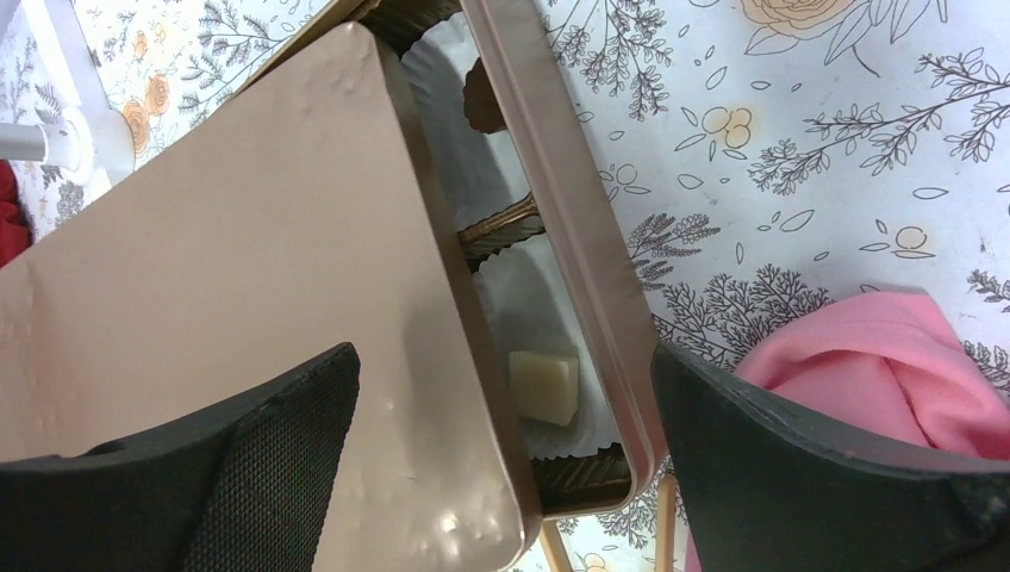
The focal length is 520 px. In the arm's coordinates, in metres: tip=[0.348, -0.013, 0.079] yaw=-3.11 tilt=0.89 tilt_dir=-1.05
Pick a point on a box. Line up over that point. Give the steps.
Box: at (555, 203)
Where the gripper would land: (598, 317)
Error right in the picture ~ 0.000 m
Error up in the picture ~ 0.045 m
Picture right, in the arm's axes = (cos(yaw), sin(yaw)) = (cos(-3.11), sin(-3.11)) = (-1.000, -0.032)
Picture up, in the arm's axes = (-sin(yaw), cos(yaw)) = (0.032, -1.000)
Move = error right * picture right + error up * picture up = 0.000 * (-1.000, -0.032) + 0.045 * (0.032, -1.000) = (0.001, -0.045) m
Goal = tip + move = (0.348, -0.013) + (0.001, -0.045) = (0.349, -0.058) m
Distance to move = sqrt(0.001**2 + (-0.045)**2) = 0.045 m
Lined up already (within 0.02 m)? 0.045 >= 0.02, so no
